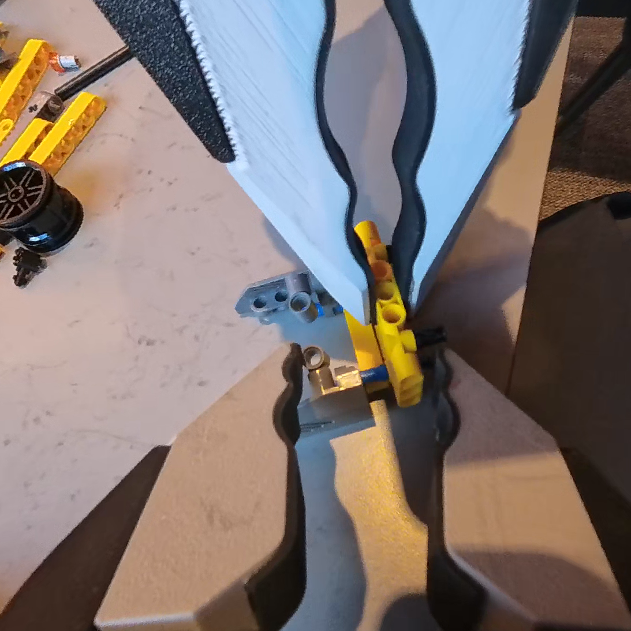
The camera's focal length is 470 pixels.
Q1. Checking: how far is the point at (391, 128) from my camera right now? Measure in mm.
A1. About 207 mm from the camera.

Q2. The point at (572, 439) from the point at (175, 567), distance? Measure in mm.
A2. 239 mm

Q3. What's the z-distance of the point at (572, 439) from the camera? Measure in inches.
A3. 9.3 in or so.

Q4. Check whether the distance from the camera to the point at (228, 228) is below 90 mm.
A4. No

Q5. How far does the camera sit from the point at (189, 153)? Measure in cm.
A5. About 22.7 cm.

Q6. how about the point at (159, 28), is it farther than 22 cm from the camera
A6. No

